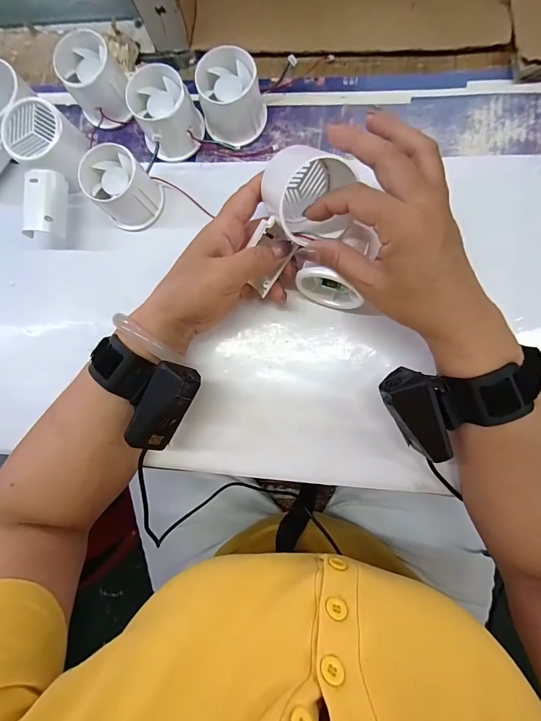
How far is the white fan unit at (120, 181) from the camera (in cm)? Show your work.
Opposite edges: (86, 152), (156, 221)
True span: about 8.8 cm
Span in the image = sqrt((156 - 86)^2 + (221 - 152)^2) = 98 px
Focal length: about 350 px
Depth = focal length * true span / span in the image = 350 * 8.8 / 98 = 31.4 cm
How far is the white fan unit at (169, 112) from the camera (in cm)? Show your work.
Opposite edges: (141, 66), (188, 159)
True span: about 9.4 cm
Span in the image = sqrt((188 - 141)^2 + (159 - 66)^2) = 104 px
Depth = focal length * true span / span in the image = 350 * 9.4 / 104 = 31.6 cm
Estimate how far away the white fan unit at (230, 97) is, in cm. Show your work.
Opposite edges: (218, 46), (243, 146)
True span: about 9.2 cm
Span in the image = sqrt((243 - 218)^2 + (146 - 46)^2) = 103 px
Depth = focal length * true span / span in the image = 350 * 9.2 / 103 = 31.3 cm
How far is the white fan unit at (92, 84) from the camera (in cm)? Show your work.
Opposite edges: (65, 33), (121, 123)
True span: about 9.9 cm
Span in the image = sqrt((121 - 65)^2 + (123 - 33)^2) = 106 px
Depth = focal length * true span / span in the image = 350 * 9.9 / 106 = 32.7 cm
